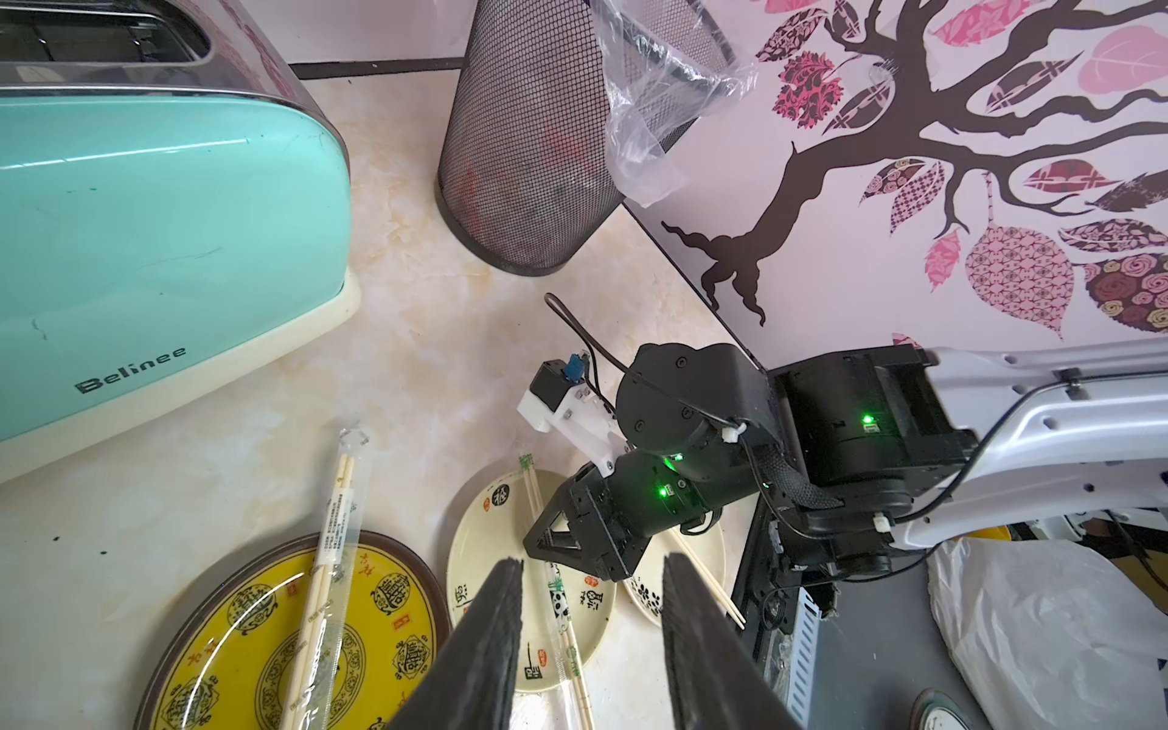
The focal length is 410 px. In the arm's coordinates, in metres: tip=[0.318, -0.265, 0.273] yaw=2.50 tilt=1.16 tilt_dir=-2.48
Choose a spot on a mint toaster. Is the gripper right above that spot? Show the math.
Mint toaster: at (176, 163)
Where the gripper would land: (391, 631)
Offset right in the image ≈ -0.149 m
Offset up in the image ≈ 0.139 m
Image right, in the arm's axes = (cos(yaw), sin(yaw)) = (cos(2.50), sin(2.50)) = (-0.801, 0.598)
Image up, in the arm's axes = (-sin(yaw), cos(yaw)) = (-0.598, -0.801)
Move = offset right * image right + offset up * image up = -0.149 * (-0.801, 0.598) + 0.139 * (-0.598, -0.801) = (0.036, -0.200) m
Goal = tip + move = (0.318, -0.265) + (0.036, -0.200) = (0.354, -0.465) m
Length of the move = sqrt(0.036^2 + (-0.200)^2) = 0.203 m
Lined up (within 0.02 m)? 0.203 >= 0.02, so no
